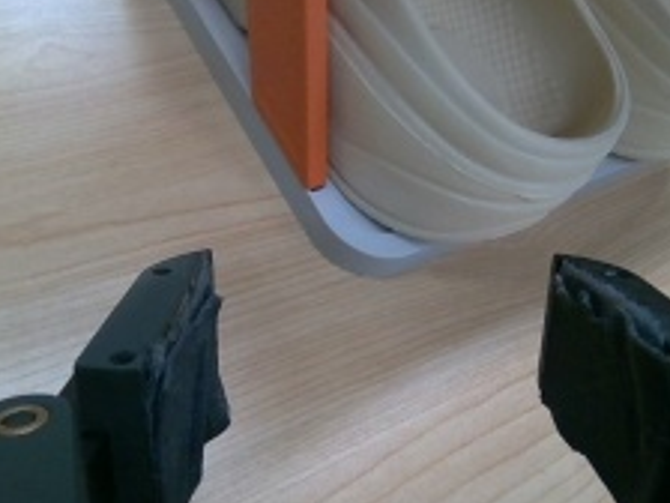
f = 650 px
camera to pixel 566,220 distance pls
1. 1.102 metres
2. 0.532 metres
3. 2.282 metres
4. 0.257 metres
4
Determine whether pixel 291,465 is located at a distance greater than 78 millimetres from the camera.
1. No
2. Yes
2
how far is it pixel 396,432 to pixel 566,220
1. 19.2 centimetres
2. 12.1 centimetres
2
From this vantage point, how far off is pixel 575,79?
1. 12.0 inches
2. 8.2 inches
2
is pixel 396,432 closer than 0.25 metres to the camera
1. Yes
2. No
1
